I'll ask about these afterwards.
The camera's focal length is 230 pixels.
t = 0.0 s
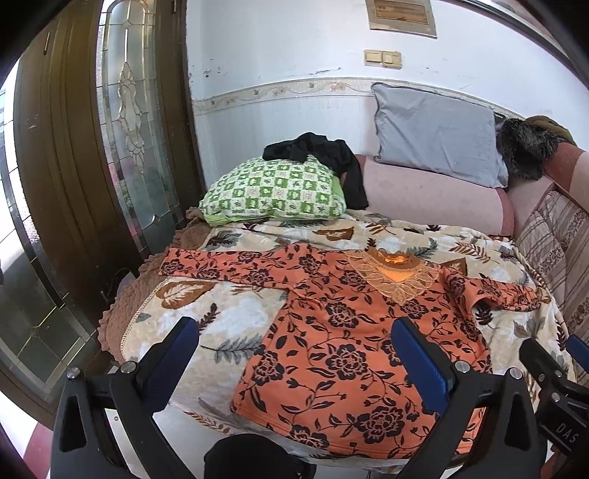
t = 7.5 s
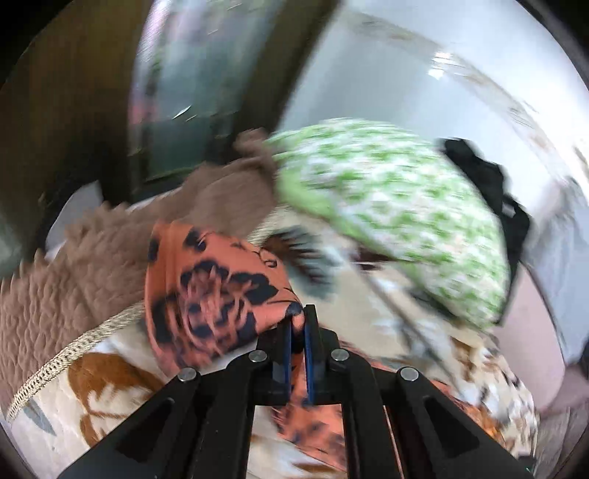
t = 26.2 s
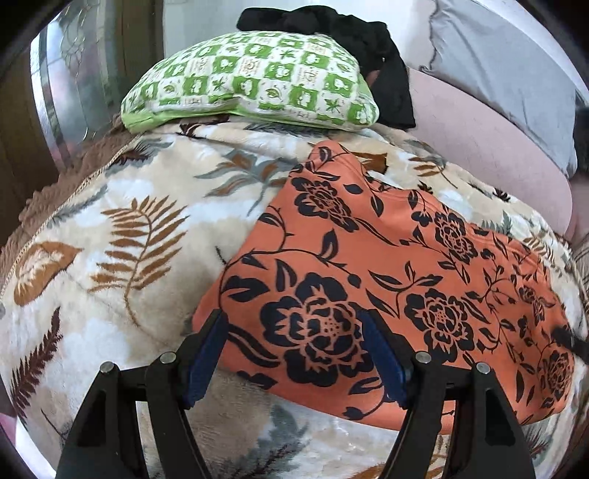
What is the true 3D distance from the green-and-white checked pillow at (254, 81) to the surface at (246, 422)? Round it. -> 16 in
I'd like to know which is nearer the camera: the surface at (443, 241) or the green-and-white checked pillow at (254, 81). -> the surface at (443, 241)
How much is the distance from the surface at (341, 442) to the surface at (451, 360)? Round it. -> 4 in
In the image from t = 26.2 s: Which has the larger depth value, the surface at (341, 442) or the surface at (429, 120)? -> the surface at (429, 120)
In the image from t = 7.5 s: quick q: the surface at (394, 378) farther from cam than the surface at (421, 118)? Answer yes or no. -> no
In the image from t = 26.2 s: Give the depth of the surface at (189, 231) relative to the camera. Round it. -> 8 in
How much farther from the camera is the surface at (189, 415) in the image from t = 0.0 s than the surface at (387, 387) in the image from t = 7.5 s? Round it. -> 10 in
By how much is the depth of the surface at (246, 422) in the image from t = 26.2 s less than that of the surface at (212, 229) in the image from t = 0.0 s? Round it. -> 27 in
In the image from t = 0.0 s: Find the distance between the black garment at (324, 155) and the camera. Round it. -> 32 in
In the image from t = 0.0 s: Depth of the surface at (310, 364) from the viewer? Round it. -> 14 in
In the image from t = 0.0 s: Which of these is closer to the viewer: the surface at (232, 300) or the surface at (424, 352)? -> the surface at (424, 352)
